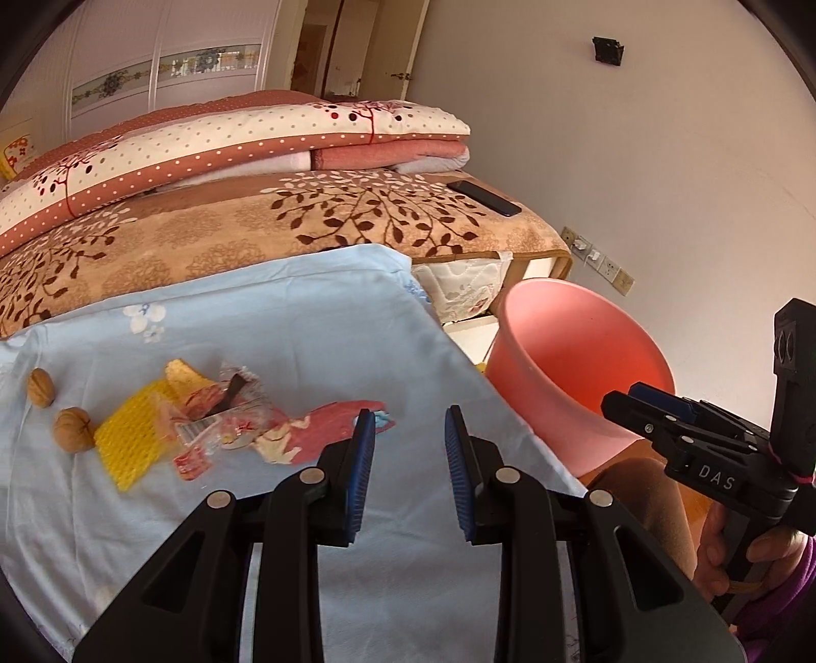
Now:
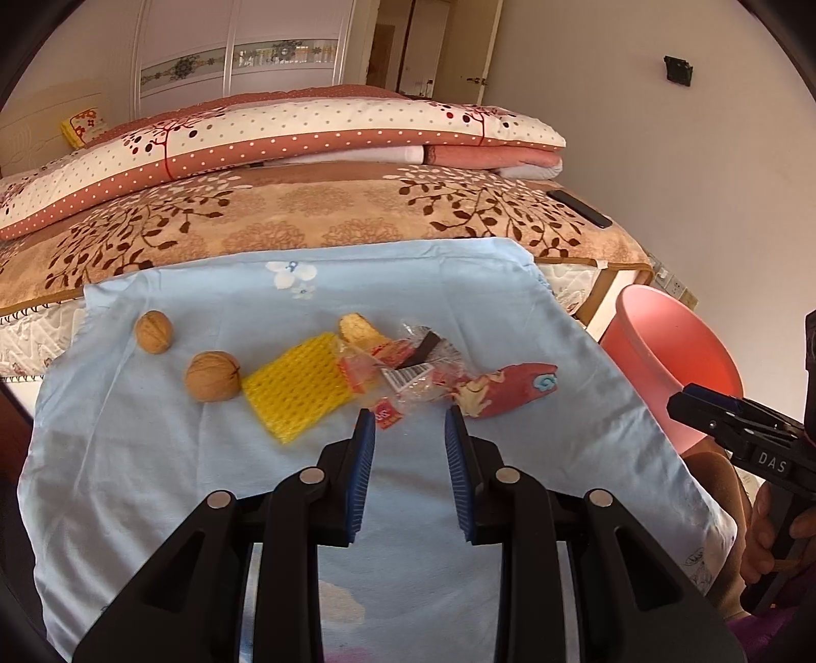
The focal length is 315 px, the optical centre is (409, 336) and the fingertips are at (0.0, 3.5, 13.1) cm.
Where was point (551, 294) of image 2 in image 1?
[419, 302]
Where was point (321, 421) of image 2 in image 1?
[150, 470]
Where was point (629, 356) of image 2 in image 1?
[514, 368]
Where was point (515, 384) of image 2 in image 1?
[324, 428]
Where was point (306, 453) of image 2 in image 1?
[141, 500]
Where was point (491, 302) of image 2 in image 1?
[341, 322]
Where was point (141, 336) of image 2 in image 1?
[30, 394]
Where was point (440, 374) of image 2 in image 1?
[244, 421]
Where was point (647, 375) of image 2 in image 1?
[533, 391]
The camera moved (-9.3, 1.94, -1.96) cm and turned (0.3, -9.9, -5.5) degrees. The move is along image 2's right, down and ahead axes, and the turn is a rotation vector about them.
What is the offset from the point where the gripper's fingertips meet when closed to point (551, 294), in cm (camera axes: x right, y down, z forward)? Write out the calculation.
Match in image 1: (419, 302)
Lens distortion: too large to triangulate
Estimated depth ≈ 32.3 cm
Right of the camera ≈ 15.8 cm
Down from the camera ≈ -4.7 cm
From the fingertips = (right, down, depth) − fingertips = (15.8, -4.7, 32.3) − (0.0, 3.5, 13.1) = (15.8, -8.2, 19.2) cm
Would the fingertips close on that exact spot? no
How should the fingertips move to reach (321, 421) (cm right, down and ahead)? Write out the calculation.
Match in image 1: (150, 470)
Lens distortion: too large to triangulate
Estimated depth ≈ 18.5 cm
Right of the camera ≈ -5.4 cm
Down from the camera ≈ 5.3 cm
From the fingertips = (right, down, depth) − fingertips = (-5.4, 5.3, 18.5) − (0.0, 3.5, 13.1) = (-5.4, 1.8, 5.4) cm
Would the fingertips close on that exact spot? no
